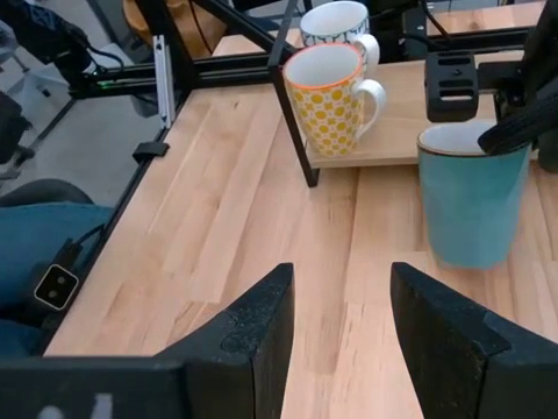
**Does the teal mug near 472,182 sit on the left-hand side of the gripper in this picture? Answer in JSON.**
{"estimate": false}

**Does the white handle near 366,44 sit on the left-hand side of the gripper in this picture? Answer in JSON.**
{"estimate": false}

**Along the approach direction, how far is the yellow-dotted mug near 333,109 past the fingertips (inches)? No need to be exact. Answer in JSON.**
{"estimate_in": 12}

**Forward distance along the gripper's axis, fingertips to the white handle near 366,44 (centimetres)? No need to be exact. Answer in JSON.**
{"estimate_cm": 37}

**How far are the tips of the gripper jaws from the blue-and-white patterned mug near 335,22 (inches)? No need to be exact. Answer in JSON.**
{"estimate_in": 16}

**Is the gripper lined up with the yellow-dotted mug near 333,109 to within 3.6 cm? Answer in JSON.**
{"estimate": true}

